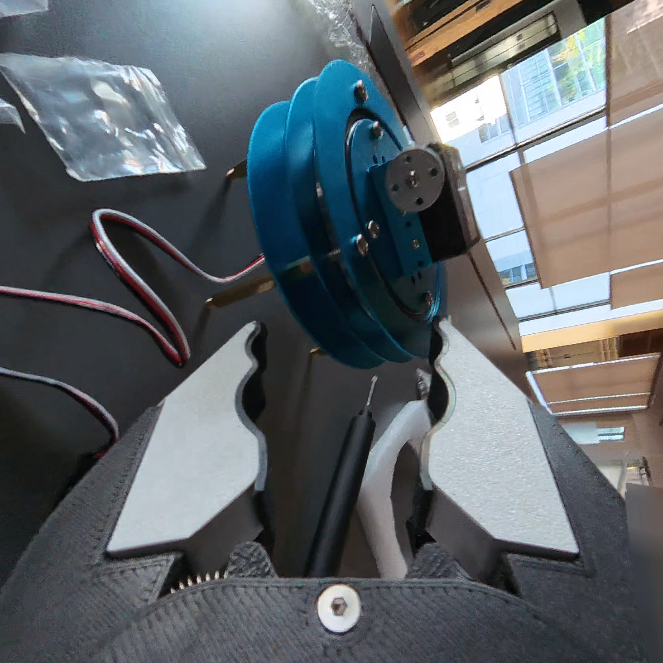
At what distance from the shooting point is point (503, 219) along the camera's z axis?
4647 millimetres

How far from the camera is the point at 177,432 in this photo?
0.276 ft

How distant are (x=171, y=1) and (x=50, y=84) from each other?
91 mm

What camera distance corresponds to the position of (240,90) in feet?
0.69

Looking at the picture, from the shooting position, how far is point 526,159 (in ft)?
12.81

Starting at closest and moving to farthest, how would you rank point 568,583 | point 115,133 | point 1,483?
1. point 568,583
2. point 1,483
3. point 115,133

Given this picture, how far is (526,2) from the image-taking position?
300.5 centimetres

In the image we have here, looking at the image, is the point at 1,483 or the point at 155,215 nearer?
the point at 1,483

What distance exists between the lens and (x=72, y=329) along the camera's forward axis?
0.12 metres

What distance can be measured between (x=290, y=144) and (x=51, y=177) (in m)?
0.07

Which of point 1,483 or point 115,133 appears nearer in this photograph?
point 1,483

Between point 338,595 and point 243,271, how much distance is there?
5.94 inches

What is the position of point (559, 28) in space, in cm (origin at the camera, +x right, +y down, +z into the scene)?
(183.3, -238.4, 297.1)

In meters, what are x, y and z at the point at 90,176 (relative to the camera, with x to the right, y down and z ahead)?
(-0.080, -0.051, 0.131)

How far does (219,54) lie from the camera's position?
202mm

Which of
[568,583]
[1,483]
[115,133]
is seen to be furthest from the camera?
[115,133]

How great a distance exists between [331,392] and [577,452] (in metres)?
0.15

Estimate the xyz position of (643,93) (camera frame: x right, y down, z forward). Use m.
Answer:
(2.687, -2.015, 3.119)

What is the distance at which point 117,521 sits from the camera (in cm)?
6.6

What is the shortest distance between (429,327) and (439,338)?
1.43 inches

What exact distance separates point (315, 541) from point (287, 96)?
0.873 feet

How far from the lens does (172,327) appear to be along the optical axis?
129mm
